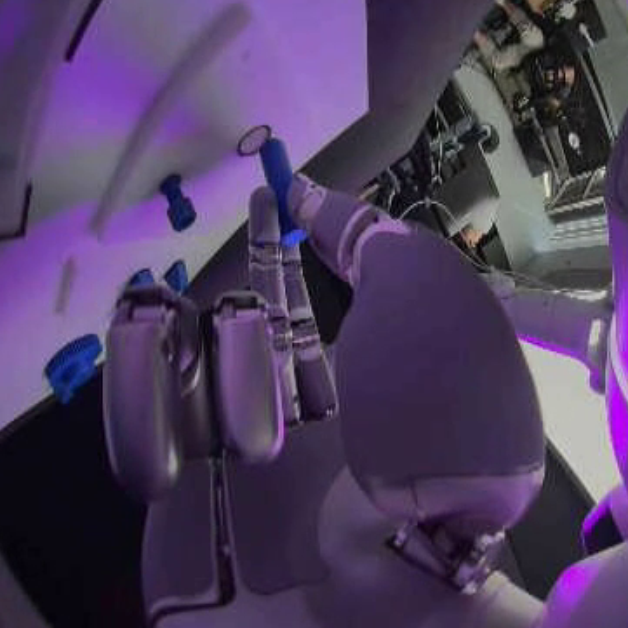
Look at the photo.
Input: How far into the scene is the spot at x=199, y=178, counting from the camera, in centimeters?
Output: Maybe 11.3 centimeters.
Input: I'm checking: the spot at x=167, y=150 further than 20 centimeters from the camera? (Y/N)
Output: N
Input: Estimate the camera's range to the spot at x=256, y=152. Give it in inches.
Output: It's roughly 5.1 inches from the lens.
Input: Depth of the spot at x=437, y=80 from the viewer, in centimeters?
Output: I'd estimate 19.6 centimeters.
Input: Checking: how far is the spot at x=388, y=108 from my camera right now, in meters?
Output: About 0.205 meters.
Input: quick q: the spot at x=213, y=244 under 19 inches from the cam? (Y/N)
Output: Y
